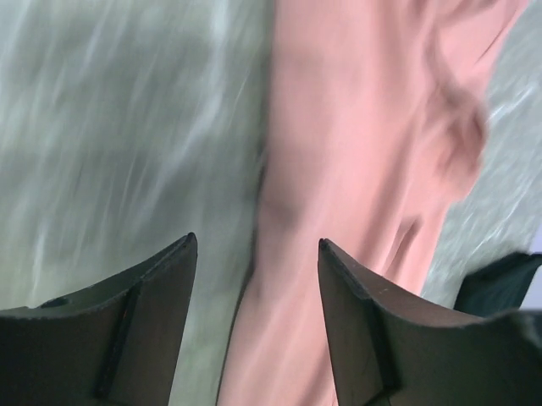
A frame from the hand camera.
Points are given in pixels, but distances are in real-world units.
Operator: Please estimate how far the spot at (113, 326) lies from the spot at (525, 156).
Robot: 0.51m.
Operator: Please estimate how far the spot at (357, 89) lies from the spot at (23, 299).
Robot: 0.21m.
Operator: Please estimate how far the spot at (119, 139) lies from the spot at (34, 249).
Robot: 0.06m.
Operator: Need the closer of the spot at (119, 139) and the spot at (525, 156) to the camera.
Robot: The spot at (119, 139).
